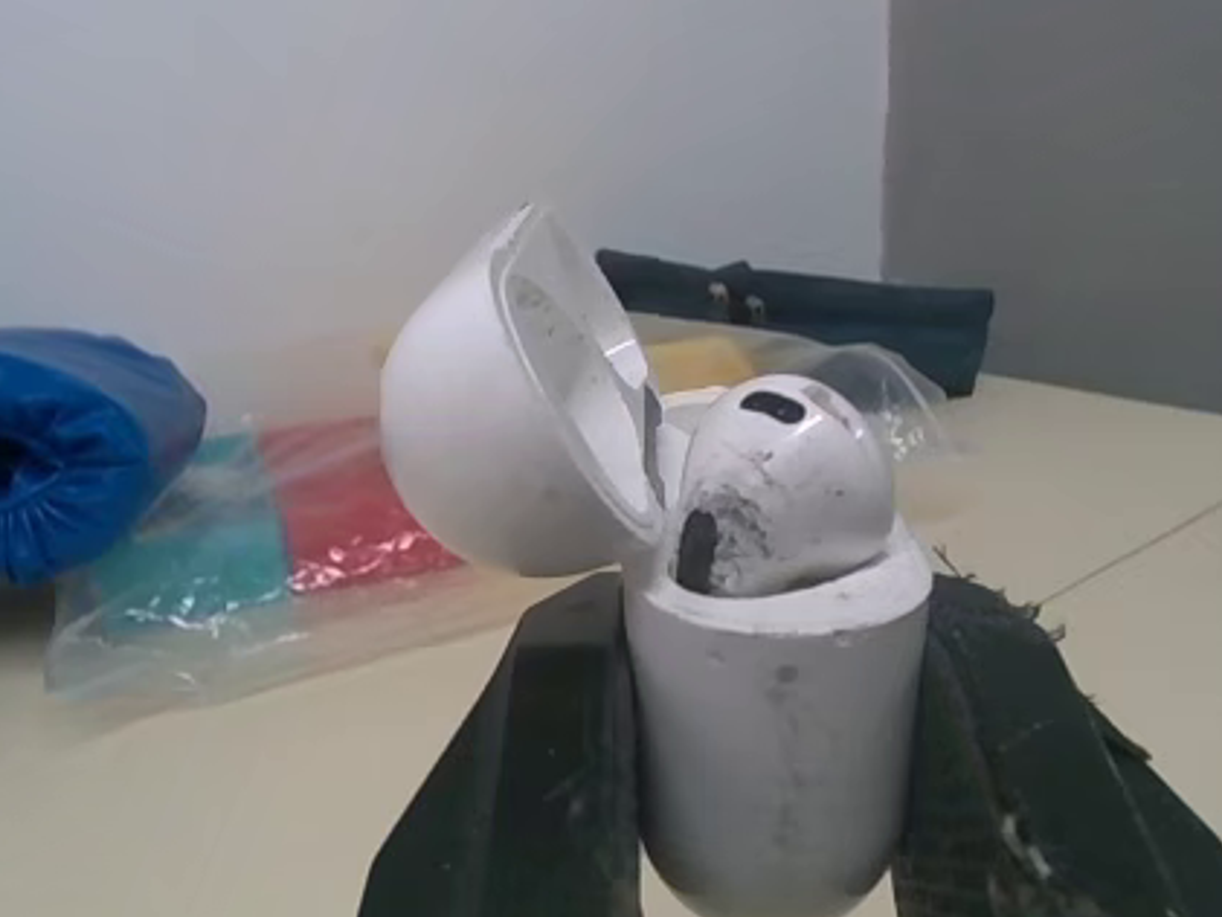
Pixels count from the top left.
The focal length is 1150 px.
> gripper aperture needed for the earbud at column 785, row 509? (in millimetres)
About 14 mm across.
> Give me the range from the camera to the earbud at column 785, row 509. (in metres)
Roughly 0.071 m from the viewpoint.
